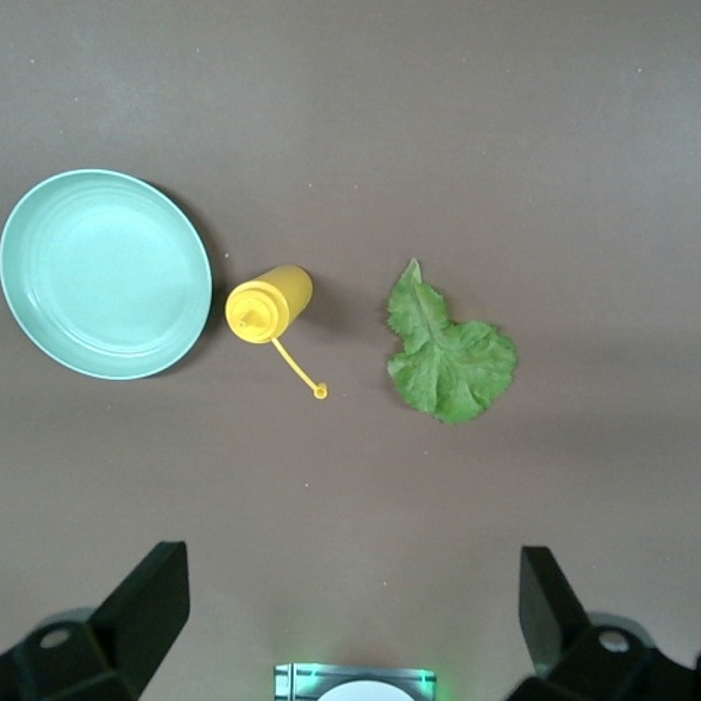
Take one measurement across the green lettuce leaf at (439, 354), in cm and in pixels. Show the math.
True span ≈ 14.0 cm
Edges: (389, 312), (493, 400)
Apparent span = √((493 − 389)² + (400 − 312)²) = 136 px
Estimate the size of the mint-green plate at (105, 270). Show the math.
True span ≈ 20.0 cm
Edges: (25, 194), (184, 353)
Apparent span = √((184 − 25)² + (353 − 194)²) = 225 px
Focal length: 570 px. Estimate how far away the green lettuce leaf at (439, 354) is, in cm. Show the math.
Distance from the camera = focal length × true span ÷ apparent span = 570 × 14.0 ÷ 136 = 58.7 cm
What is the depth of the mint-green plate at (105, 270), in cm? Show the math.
Distance from the camera = focal length × true span ÷ apparent span = 570 × 20.0 ÷ 225 = 50.7 cm
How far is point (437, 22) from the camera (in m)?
0.494
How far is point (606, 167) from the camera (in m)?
0.526
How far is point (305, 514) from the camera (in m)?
0.623
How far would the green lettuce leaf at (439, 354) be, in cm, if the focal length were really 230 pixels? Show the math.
Distance from the camera = focal length × true span ÷ apparent span = 230 × 14.0 ÷ 136 = 23.7 cm
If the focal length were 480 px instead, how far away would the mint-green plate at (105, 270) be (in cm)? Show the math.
Distance from the camera = focal length × true span ÷ apparent span = 480 × 20.0 ÷ 225 = 42.7 cm
